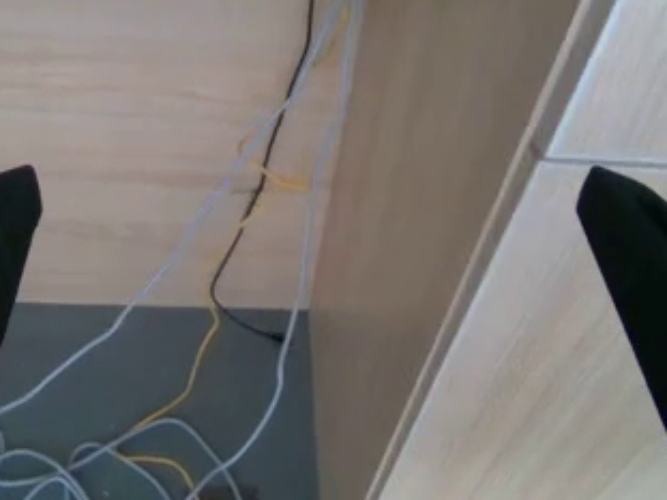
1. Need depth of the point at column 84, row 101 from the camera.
The point at column 84, row 101 sits about 985 millimeters away.
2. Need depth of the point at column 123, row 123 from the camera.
The point at column 123, row 123 sits about 1018 millimeters away.
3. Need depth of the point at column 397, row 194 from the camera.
The point at column 397, row 194 sits about 718 millimeters away.
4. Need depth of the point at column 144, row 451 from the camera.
The point at column 144, row 451 sits about 1169 millimeters away.
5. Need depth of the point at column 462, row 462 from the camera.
The point at column 462, row 462 sits about 696 millimeters away.
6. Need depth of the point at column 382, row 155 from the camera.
The point at column 382, row 155 sits about 787 millimeters away.
